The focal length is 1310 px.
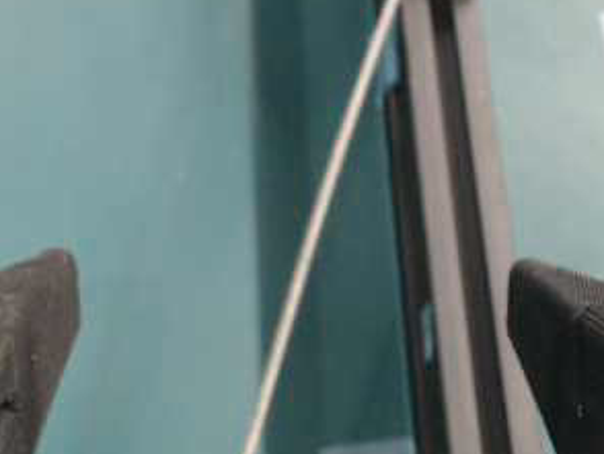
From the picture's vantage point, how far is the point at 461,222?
0.280 m

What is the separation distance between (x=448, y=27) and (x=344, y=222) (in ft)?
0.170

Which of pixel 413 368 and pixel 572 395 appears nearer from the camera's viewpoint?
pixel 572 395

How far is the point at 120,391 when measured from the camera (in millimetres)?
276

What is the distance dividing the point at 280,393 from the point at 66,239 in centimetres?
5.9

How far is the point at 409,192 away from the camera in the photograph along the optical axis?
28.3cm

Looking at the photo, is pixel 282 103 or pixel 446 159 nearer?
pixel 446 159

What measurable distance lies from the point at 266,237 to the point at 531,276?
152mm

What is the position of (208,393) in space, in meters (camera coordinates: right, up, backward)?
(-0.020, -0.036, -0.280)

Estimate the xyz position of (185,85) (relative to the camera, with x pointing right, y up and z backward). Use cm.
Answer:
(-2.8, 3.5, -32.0)

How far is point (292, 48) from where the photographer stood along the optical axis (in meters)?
0.334

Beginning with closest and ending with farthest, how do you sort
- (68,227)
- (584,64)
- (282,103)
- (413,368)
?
(413,368) < (68,227) < (282,103) < (584,64)

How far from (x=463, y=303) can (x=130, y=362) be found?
0.072 meters

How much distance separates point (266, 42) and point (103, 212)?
0.068 m

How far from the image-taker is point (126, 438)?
27.1 centimetres

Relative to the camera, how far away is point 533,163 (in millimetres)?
336

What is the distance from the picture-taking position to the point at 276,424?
0.920 ft

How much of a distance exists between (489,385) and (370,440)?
35 mm

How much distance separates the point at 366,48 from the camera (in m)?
0.340

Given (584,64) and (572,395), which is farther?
(584,64)

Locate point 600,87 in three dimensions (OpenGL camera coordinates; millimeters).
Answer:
(81, 38, -355)

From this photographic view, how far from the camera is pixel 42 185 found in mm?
295

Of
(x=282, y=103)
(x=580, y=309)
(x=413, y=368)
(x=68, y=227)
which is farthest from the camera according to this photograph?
(x=282, y=103)
